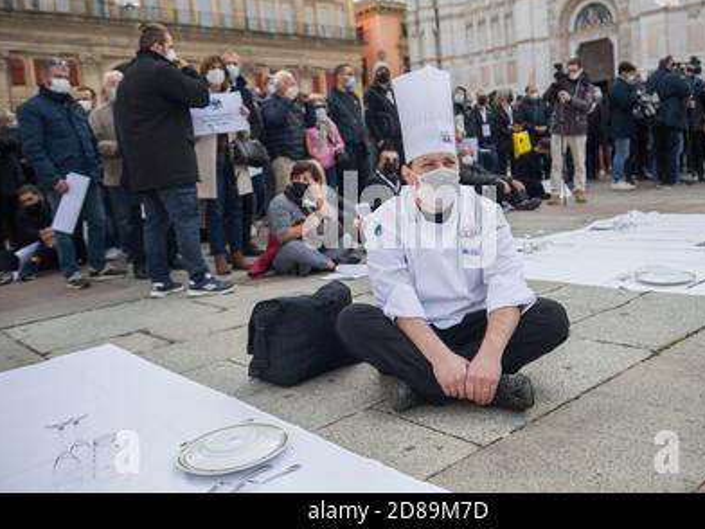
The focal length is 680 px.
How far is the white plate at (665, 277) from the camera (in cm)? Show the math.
Endpoints: (634, 277), (696, 277)
Actual span ≈ 36.7 cm
Span in the image = 696 - 634 = 62 px
Distance = focal length * actual span / span in the image = 680 * 36.7 / 62 = 402.5 cm
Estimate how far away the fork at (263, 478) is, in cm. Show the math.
Endpoints: (234, 489), (300, 469)
Actual span ≈ 20.1 cm
Span in the image = sqrt((300 - 234)^2 + (489 - 469)^2) = 69 px
Distance = focal length * actual span / span in the image = 680 * 20.1 / 69 = 198.1 cm
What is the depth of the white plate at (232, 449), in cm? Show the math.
Endpoints: (176, 464), (287, 434)
Actual span ≈ 35.2 cm
Span in the image = sqrt((287 - 176)^2 + (464 - 434)^2) = 115 px
Distance = focal length * actual span / span in the image = 680 * 35.2 / 115 = 208.1 cm
